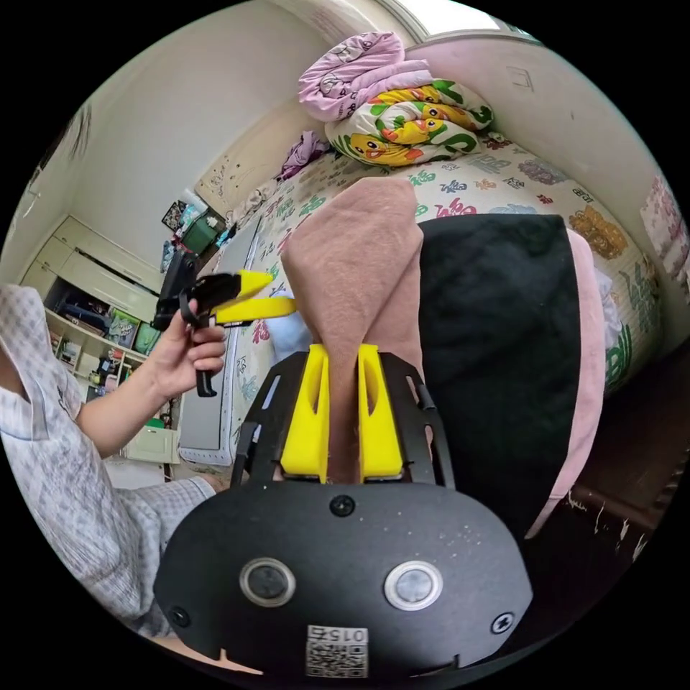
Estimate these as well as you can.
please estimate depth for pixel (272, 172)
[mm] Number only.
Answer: 1569
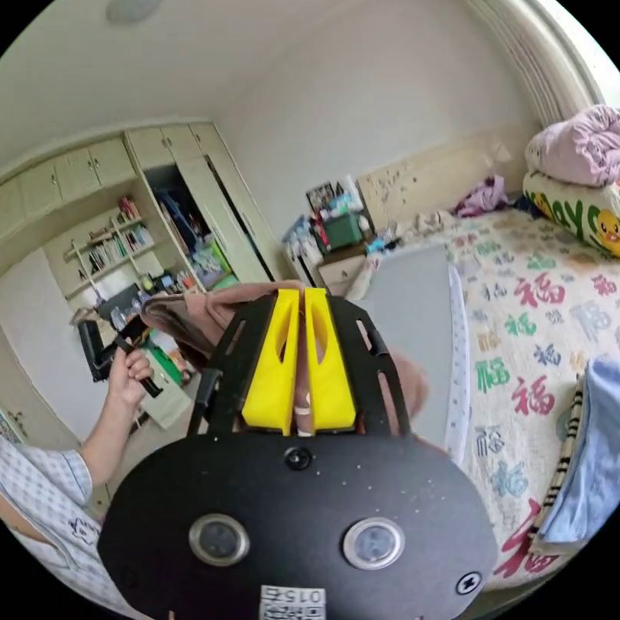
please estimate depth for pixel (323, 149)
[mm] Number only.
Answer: 2100
